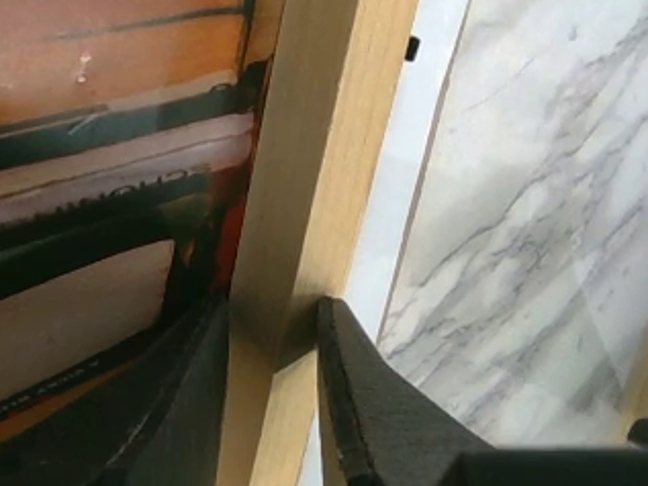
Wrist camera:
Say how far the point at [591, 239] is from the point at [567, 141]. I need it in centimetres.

6.7 centimetres

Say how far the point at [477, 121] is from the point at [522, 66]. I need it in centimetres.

1.9 centimetres

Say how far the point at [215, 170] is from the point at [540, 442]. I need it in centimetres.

28.3 centimetres

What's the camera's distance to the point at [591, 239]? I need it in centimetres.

29.4 centimetres

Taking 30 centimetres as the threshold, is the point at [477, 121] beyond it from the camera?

No

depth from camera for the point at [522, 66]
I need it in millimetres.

199 millimetres

